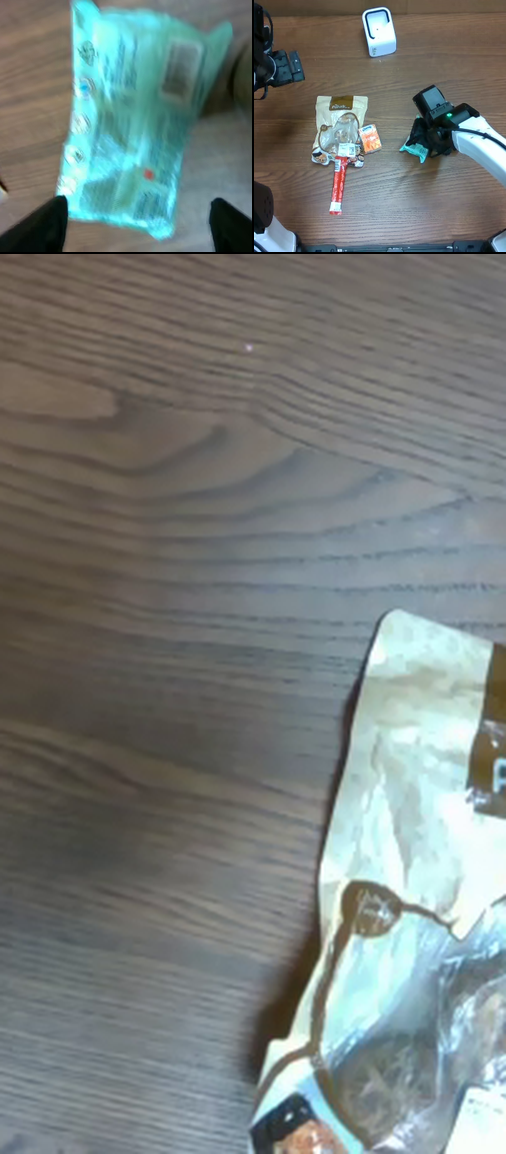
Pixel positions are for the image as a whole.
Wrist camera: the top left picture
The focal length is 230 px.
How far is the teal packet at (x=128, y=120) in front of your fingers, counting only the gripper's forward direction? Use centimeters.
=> 4.8 cm
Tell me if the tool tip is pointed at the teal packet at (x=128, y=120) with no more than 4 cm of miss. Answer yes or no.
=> yes
